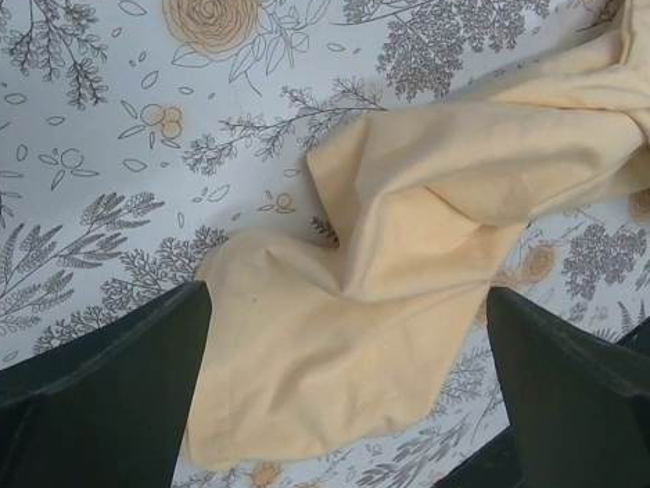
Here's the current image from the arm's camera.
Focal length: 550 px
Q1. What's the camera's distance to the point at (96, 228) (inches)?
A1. It's roughly 9.3 inches from the lens.

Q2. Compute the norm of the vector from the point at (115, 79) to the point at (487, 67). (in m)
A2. Around 0.188 metres.

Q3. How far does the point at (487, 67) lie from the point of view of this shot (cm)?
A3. Depth: 29.0 centimetres.

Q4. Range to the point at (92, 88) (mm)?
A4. Close to 219 millimetres.

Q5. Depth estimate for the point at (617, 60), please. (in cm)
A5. 26.0 centimetres.

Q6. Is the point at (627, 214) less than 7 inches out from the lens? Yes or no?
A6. No

